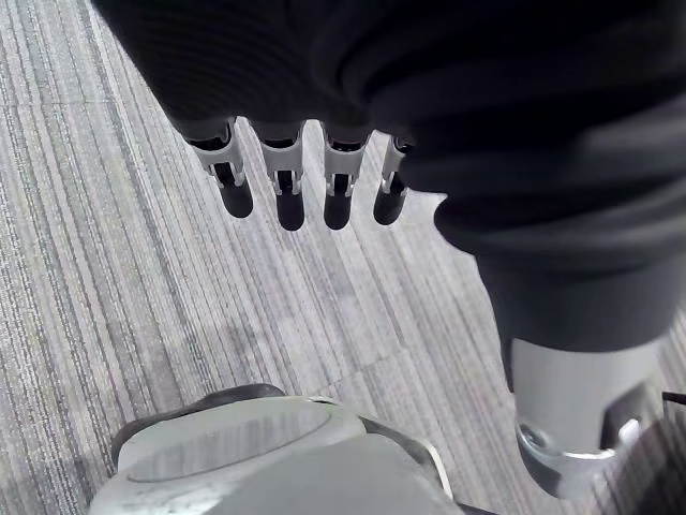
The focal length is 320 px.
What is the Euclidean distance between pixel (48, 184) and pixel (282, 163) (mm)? 379
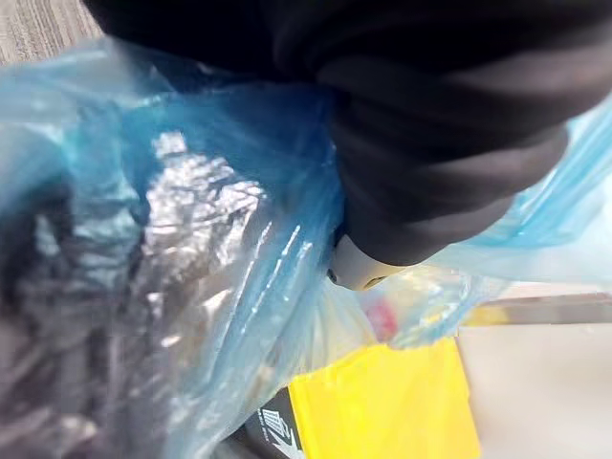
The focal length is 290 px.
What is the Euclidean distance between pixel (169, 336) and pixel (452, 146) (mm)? 104
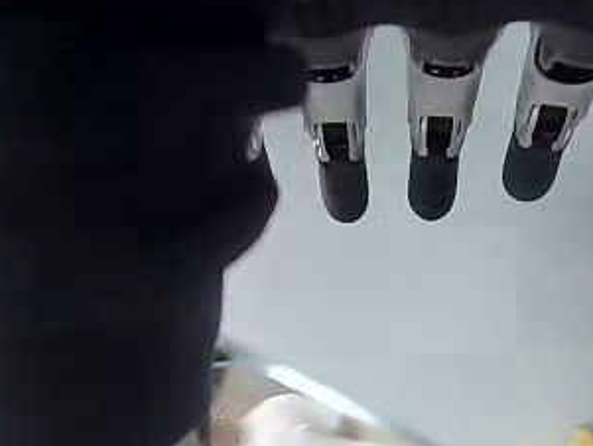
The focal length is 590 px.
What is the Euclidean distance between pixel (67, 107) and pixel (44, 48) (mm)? 4
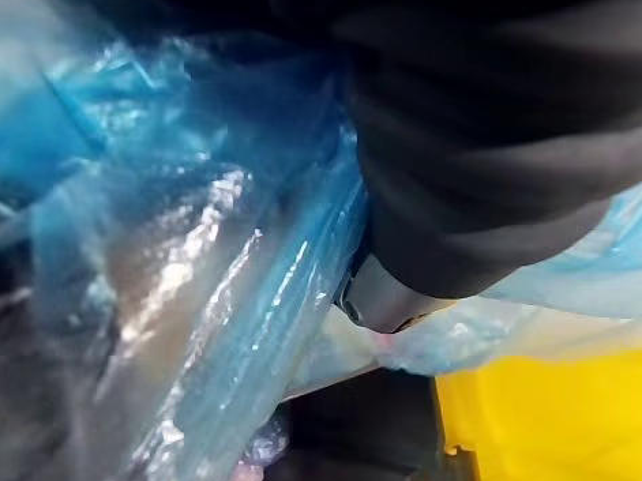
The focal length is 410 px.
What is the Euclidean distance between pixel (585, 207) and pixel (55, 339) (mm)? 128
